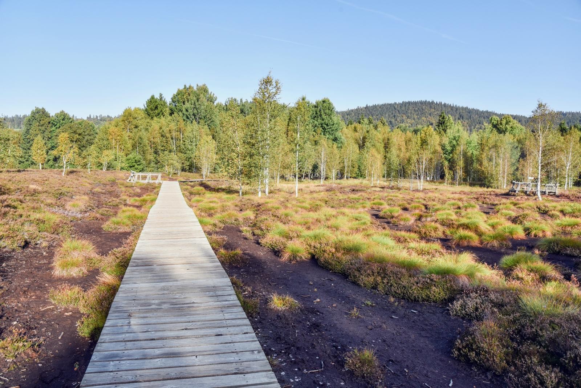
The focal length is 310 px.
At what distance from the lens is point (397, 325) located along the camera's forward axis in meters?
6.21

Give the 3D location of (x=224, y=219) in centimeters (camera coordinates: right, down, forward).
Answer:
(-347, 135, 1655)

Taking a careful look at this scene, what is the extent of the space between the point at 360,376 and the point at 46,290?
6.73 meters

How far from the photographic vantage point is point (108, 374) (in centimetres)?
346

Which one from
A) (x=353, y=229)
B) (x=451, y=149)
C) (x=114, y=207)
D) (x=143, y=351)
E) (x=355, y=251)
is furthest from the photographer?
(x=451, y=149)

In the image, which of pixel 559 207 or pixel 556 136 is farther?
pixel 556 136

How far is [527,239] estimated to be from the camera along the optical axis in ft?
45.5

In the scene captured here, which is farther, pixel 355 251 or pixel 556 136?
pixel 556 136

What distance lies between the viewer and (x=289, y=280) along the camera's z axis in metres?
8.68

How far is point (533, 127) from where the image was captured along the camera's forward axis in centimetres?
3219

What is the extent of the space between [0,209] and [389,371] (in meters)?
14.6

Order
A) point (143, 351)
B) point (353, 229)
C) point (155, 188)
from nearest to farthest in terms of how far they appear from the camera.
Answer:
point (143, 351) < point (353, 229) < point (155, 188)

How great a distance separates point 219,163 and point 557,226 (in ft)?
151

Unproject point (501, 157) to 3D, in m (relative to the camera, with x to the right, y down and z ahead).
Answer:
(37.29, -6.45, 55.47)

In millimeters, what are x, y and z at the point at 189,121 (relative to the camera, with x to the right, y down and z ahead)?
(-24453, -17604, 75938)

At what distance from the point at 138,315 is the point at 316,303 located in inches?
148

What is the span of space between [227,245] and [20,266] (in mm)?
5812

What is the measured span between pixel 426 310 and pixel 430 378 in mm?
2611

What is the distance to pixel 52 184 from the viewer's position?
24.1m

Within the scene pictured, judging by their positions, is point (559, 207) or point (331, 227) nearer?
point (331, 227)

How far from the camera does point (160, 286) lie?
6.11 meters

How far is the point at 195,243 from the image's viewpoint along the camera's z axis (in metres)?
9.55

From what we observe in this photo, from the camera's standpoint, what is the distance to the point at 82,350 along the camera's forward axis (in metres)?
4.79
